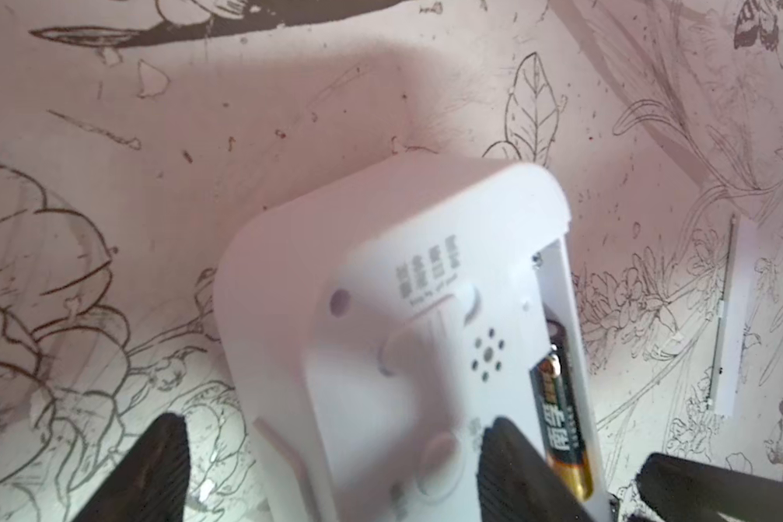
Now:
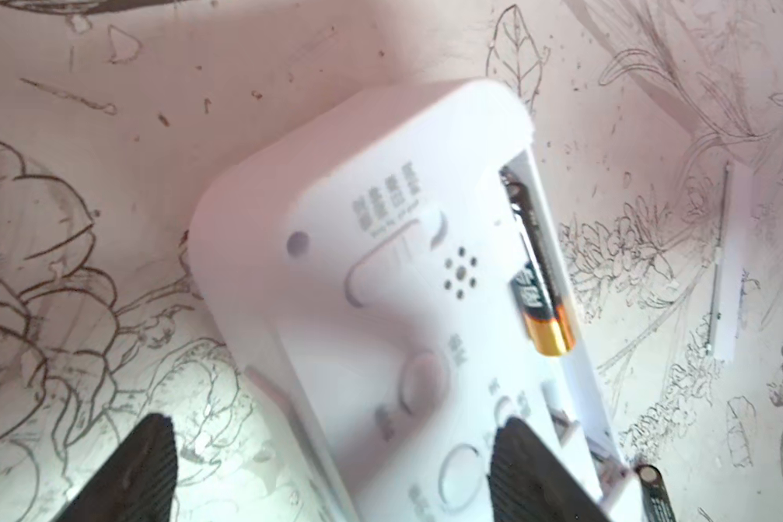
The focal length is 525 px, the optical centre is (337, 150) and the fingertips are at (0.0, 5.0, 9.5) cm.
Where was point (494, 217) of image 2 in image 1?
[523, 301]
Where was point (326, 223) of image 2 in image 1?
[369, 285]
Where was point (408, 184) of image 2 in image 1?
[449, 257]
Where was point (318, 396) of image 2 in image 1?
[336, 462]
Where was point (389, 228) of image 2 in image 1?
[427, 299]
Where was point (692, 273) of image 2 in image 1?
[696, 326]
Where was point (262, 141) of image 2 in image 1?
[293, 186]
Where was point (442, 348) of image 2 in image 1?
[462, 431]
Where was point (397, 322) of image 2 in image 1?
[423, 397]
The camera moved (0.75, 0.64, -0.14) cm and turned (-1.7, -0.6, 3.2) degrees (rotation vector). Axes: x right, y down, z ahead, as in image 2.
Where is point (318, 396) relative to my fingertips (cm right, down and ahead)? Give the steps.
Match in image 1: (336, 462)
Lens distortion: small
Without the rotation = (336, 462) rotated by (1.7, 0.6, -3.2) degrees = (358, 441)
Shift in y = 441 - 396 = 45 px
Pixels from centre = 441 - 150 = 291 px
Depth = (focal length * move down - pixels from centre * move ahead) / shift = (525 * 0.64 - 291 * (-0.14)) / 45 = (336 - (-40.74)) / 45 = 376.74 / 45 = 8.4 cm
Right of the camera: about -0.3 cm
Down from the camera: about 3.7 cm
From the fingertips = (right, down, depth) - fingertips = (-0.3, 3.7, 8.4) - (0.0, 5.0, 9.5) = (-0.3, -1.3, -1.1) cm
Between the fingers? maybe
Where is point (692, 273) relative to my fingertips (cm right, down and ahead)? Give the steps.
Match in image 1: (696, 326)
Lens distortion: small
Without the rotation = (696, 326) rotated by (1.7, 0.6, -3.2) degrees = (710, 290)
Shift in x = 710 - 692 = 18 px
Pixels from centre = 710 - 337 = 373 px
Depth = (focal length * move right - pixels from centre * move ahead) / shift = (525 * 0.75 - 373 * (-0.14)) / 18 = (393.75 - (-52.22)) / 18 = 445.97 / 18 = 24.8 cm
Right of the camera: about 16.9 cm
Down from the camera: about 5.5 cm
From the fingertips = (right, down, depth) - fingertips = (16.9, 5.5, 24.8) - (0.0, 5.0, 9.5) = (16.9, 0.5, 15.3) cm
Between the fingers? no
